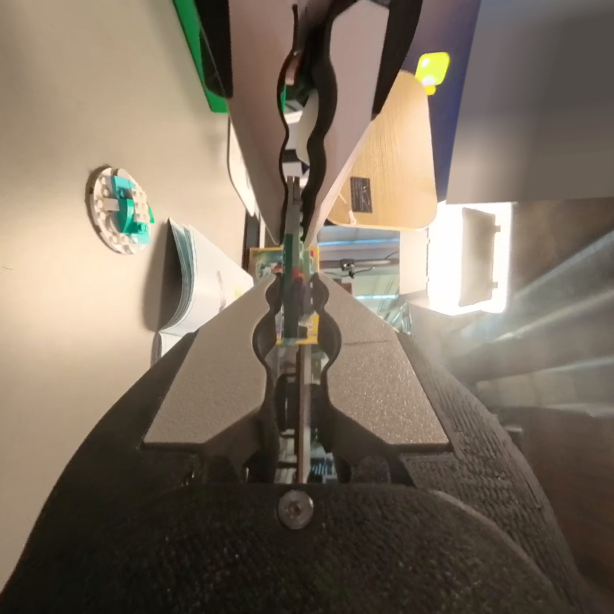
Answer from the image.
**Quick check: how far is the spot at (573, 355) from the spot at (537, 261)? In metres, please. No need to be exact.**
1.08

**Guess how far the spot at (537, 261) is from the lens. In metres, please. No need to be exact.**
3.19

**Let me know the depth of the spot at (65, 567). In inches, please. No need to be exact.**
2

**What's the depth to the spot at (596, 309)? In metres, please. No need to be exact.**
2.21

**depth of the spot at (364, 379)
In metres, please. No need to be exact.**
0.08

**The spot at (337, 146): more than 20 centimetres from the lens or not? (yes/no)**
No

